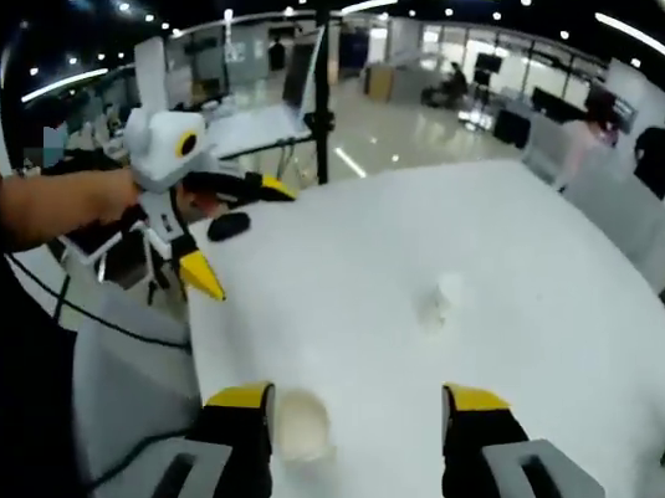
What's the distance to point (460, 99) from the camera position?
(1) 8504mm
(2) 4543mm
=> 2
Which of these is closer to the viewer: point (298, 443) or point (456, 366)?
(1) point (456, 366)
(2) point (298, 443)
=> 2
Determine whether point (239, 82) is located at a distance greater than 2000mm from the camera.
(1) No
(2) Yes
=> 2
What's the distance to point (558, 355) from the camera position?
(1) 1918mm
(2) 553mm
(3) 297mm
(4) 1029mm
=> 3
For my depth test, please say which of point (512, 334) and point (378, 155) is the farther object.
(1) point (378, 155)
(2) point (512, 334)
=> 1
I want to know how far point (239, 82) is from point (456, 366).
(1) 2975mm
(2) 28756mm
(3) 13500mm
(4) 6338mm
=> 4
Estimate the real-world distance between point (558, 355) and point (378, 155).
(1) 1800mm
(2) 2872mm
(3) 4585mm
=> 2
